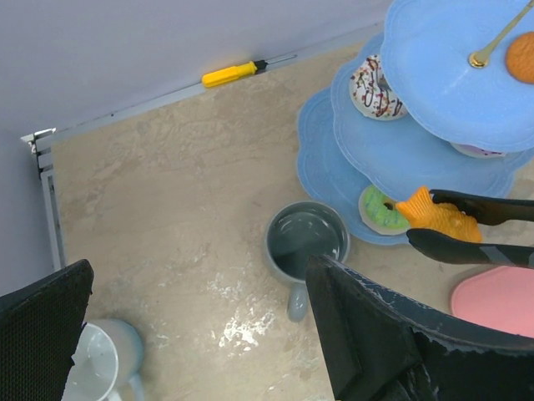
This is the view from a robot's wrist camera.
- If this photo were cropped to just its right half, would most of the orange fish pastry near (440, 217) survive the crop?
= yes
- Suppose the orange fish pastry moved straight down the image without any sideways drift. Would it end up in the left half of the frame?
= no
